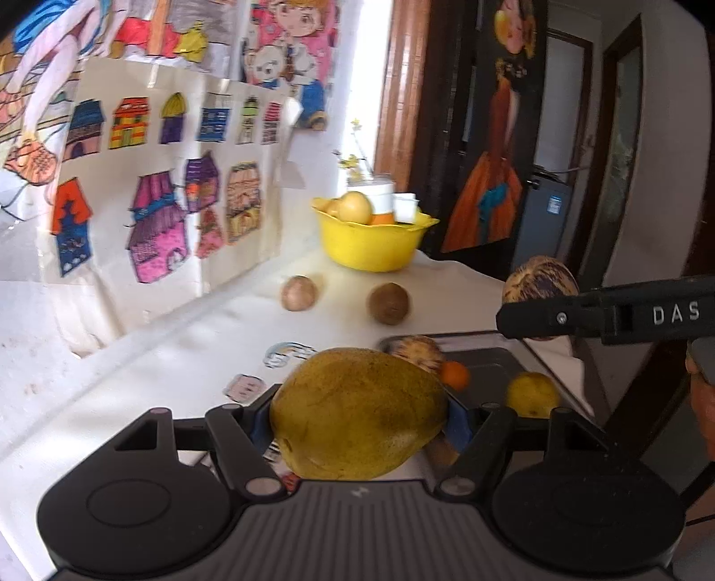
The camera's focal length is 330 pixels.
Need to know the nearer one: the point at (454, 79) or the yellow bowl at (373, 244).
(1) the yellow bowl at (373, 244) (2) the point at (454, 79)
1
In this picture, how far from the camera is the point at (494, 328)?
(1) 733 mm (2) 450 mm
2
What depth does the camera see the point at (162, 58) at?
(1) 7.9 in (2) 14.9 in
1
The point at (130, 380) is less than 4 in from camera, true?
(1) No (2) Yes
1
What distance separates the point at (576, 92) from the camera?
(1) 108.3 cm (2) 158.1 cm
2
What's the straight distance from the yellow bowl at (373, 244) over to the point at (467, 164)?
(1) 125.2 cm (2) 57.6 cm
2
